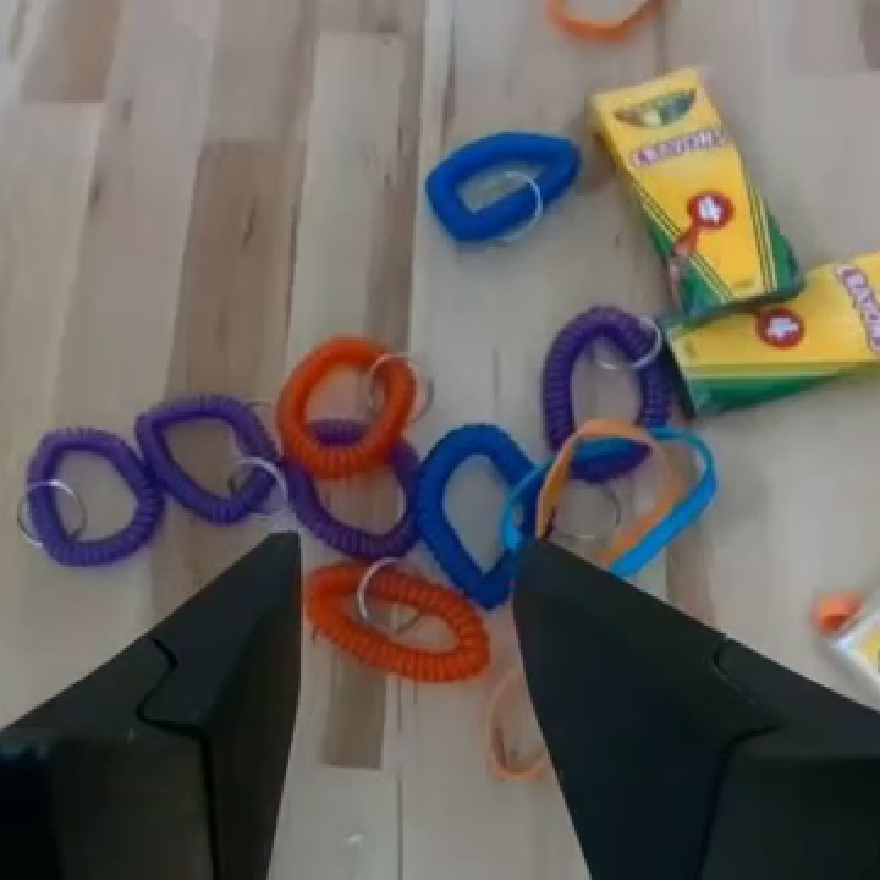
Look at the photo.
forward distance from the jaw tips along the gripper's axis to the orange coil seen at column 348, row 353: 182 mm
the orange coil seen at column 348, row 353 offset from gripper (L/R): Left 6 mm
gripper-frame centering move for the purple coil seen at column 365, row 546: Left 1 mm, then down 66 mm
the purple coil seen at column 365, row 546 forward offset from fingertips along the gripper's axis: 141 mm
